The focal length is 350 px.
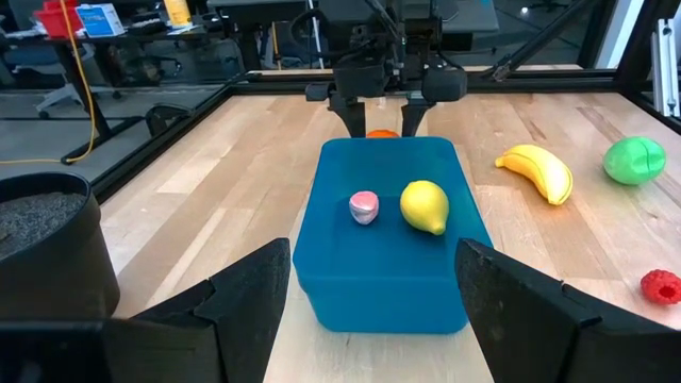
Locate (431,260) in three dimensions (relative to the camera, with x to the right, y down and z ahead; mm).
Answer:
(75, 55, 295)

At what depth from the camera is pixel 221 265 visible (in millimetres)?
309

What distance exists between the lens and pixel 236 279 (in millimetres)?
74

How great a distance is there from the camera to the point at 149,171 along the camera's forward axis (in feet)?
1.518

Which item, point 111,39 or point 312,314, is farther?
point 111,39

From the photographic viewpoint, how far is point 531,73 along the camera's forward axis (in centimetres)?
63.8

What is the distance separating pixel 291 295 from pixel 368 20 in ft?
0.834

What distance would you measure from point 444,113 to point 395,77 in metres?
0.217

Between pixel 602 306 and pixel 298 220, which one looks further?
pixel 298 220

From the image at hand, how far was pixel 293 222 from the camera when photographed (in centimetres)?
35.2

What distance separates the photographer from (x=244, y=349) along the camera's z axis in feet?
0.229

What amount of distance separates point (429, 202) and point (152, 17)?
8.240 ft

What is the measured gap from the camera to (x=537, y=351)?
0.221 feet

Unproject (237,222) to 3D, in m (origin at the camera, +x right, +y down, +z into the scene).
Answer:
(-0.110, 0.028, 0.358)

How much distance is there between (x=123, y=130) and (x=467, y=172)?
3209 millimetres

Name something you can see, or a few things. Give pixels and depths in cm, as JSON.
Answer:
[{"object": "lemon", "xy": [425, 205], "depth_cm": 30.3}]

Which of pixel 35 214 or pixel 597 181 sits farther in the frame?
pixel 597 181

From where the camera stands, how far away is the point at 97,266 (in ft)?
0.813
